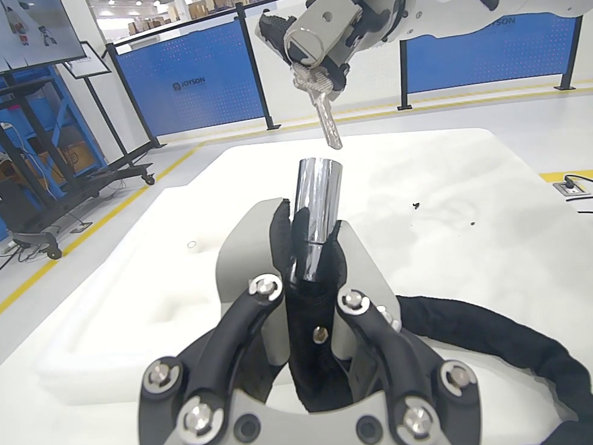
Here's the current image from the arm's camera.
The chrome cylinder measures 1.8 cm across.
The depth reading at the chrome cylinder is 11.8 cm.
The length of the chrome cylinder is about 5.0 cm.
